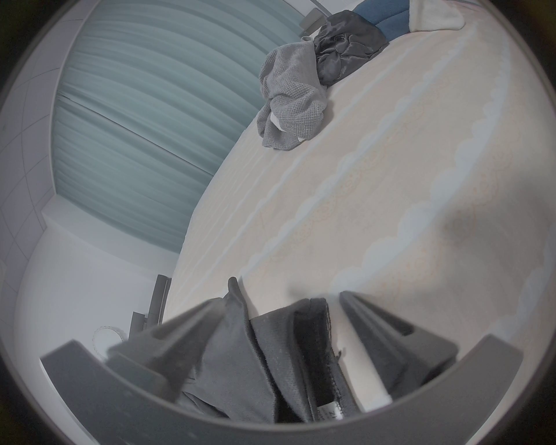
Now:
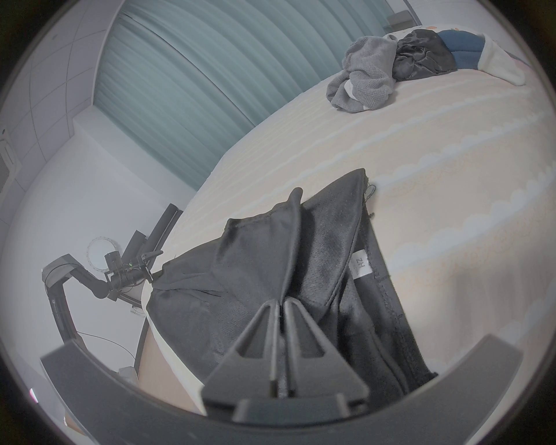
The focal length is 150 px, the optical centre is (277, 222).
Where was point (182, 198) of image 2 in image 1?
[169, 267]
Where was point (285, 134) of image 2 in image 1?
[233, 191]
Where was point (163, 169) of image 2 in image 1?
[141, 243]
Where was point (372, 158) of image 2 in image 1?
[326, 233]
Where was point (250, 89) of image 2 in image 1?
[197, 142]
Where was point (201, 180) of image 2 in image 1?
[181, 242]
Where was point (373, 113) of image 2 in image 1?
[312, 143]
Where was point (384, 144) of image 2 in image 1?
[337, 201]
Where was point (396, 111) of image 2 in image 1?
[339, 131]
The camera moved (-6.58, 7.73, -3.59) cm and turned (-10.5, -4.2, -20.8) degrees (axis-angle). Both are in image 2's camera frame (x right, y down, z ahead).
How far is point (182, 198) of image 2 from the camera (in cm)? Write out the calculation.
Same point in image 1: (169, 267)
Lens distortion: too large to triangulate
Depth by eye: about 224.0 cm
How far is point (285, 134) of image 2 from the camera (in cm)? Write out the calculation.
Same point in image 1: (233, 191)
Lens distortion: too large to triangulate
Depth by eye: about 41.6 cm
